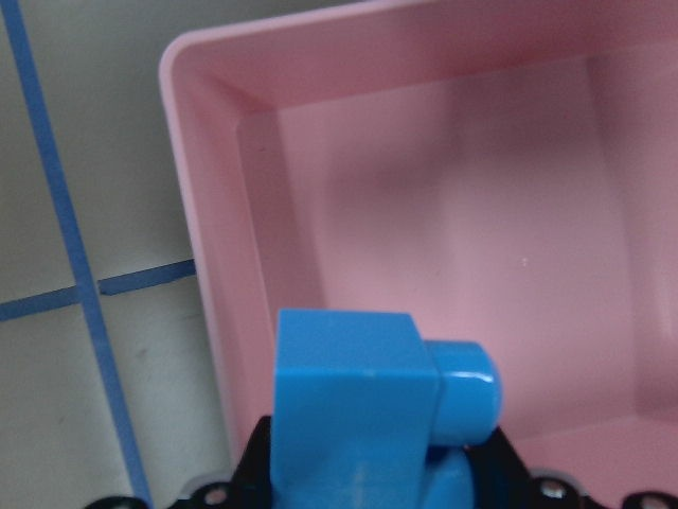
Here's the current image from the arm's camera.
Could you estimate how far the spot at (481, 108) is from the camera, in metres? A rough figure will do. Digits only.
0.28
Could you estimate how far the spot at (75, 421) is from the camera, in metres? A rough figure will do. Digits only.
0.28
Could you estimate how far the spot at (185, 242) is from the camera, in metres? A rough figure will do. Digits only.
0.28
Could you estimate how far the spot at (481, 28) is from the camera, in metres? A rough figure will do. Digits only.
0.20
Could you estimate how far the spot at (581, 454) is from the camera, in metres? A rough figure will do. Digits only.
0.29
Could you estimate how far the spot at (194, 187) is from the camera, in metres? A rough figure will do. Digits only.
0.18
